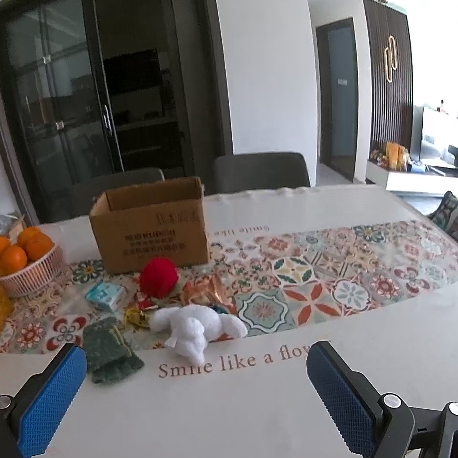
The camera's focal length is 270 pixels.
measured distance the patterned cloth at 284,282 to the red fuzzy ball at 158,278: 9.4 inches
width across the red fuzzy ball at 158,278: 2.6 inches
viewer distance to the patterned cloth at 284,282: 19.8 inches
